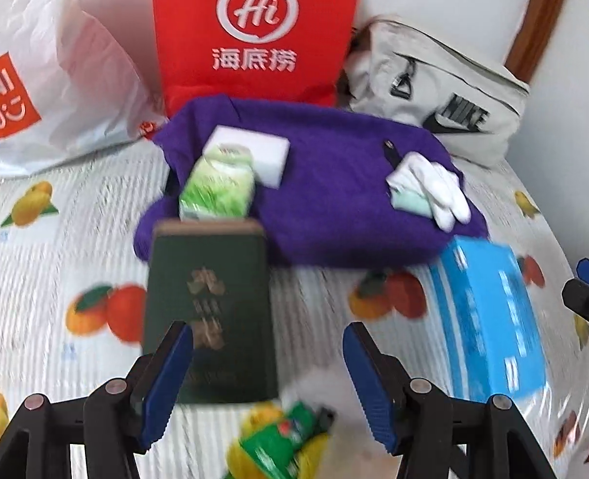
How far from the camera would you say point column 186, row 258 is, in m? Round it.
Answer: around 0.18 metres
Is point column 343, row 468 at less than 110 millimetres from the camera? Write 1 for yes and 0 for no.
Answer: 0
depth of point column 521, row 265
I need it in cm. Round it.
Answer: around 33 centimetres
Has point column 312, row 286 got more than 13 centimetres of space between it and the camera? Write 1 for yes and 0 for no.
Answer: 1
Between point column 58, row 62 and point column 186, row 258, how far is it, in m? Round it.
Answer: around 0.22 metres
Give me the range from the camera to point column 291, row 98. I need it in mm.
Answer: around 356 millimetres
